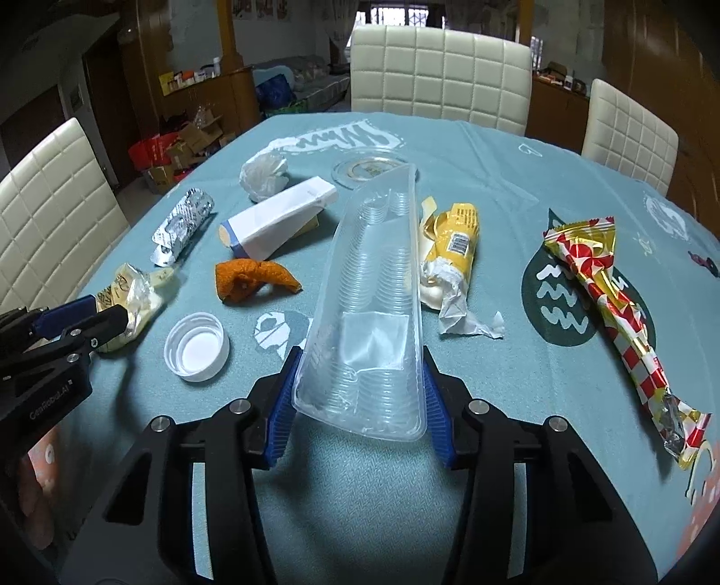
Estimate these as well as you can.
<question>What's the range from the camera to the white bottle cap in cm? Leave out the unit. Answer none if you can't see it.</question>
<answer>13.7</answer>
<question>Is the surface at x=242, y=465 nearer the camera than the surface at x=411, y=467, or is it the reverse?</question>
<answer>surface at x=242, y=465</answer>
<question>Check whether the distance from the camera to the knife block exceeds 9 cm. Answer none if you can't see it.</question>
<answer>none</answer>
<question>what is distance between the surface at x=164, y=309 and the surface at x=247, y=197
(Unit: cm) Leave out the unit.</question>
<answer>13.6</answer>
